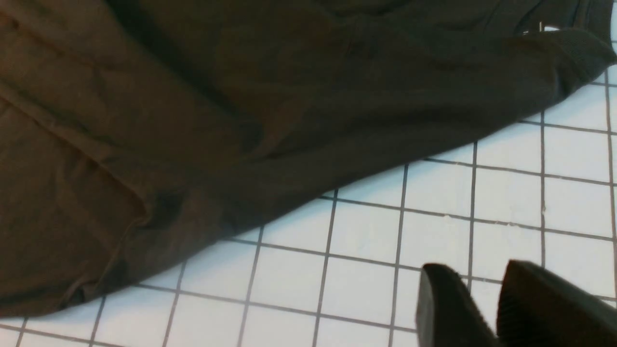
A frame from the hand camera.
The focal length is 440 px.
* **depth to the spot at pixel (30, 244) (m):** 0.31
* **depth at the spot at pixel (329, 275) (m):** 0.30
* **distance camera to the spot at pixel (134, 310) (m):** 0.30
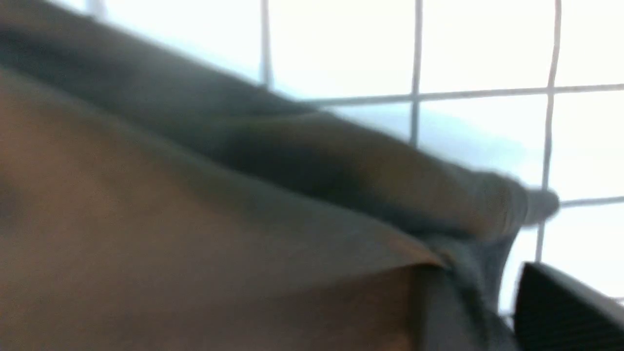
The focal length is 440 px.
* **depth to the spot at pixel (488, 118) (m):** 0.14
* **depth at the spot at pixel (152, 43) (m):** 0.13
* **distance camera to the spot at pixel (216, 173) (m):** 0.13
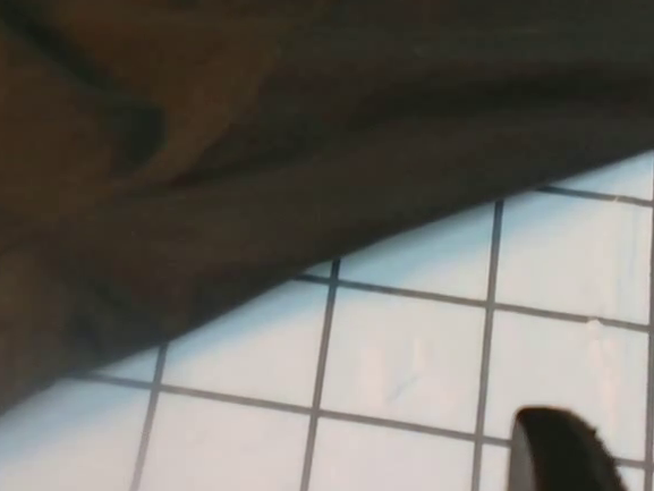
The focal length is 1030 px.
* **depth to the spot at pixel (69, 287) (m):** 0.31
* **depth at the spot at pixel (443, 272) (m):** 0.32
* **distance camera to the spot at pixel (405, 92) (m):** 0.33
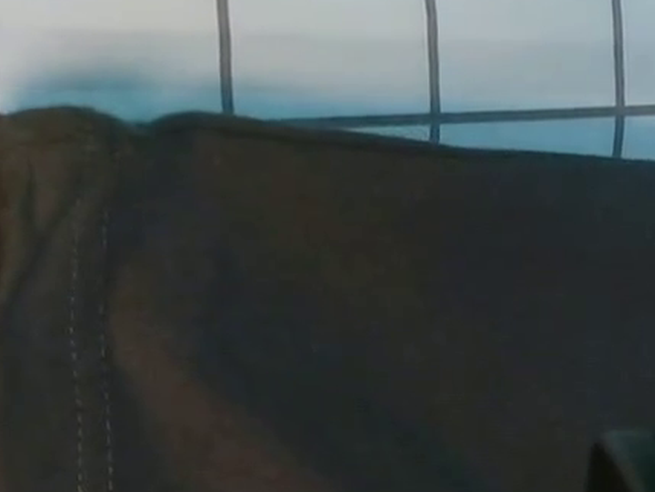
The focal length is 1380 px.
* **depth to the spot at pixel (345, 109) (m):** 0.27
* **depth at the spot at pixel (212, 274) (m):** 0.25
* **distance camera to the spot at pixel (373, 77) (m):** 0.27
